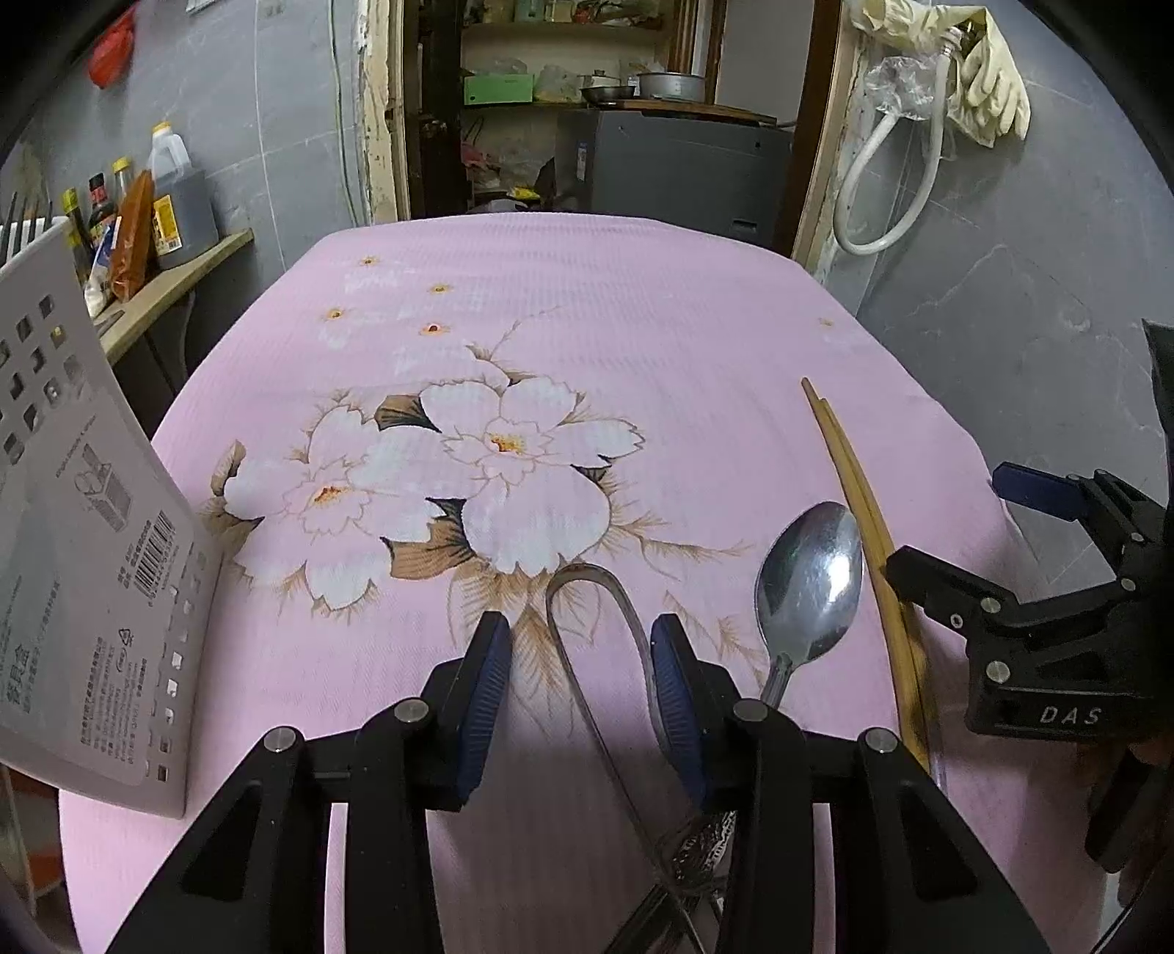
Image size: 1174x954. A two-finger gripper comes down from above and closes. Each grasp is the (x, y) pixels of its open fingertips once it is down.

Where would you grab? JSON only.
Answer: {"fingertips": [[737, 582], [869, 580]]}

